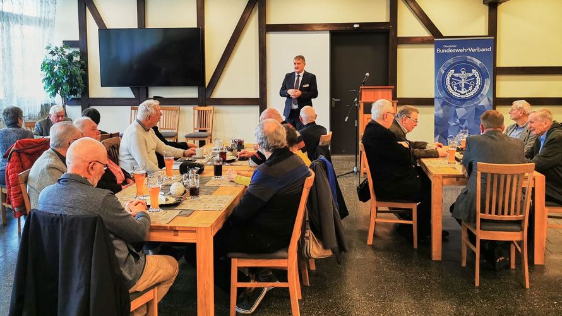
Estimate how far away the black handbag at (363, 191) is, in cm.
434.6
